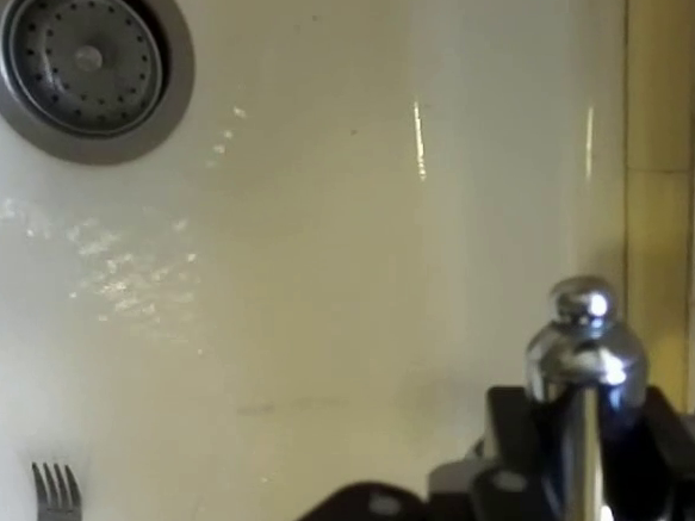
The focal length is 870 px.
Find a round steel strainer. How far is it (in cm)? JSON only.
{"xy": [81, 43], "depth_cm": 49.4}
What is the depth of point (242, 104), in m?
0.51
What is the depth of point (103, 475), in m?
0.59
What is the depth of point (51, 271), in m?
0.54
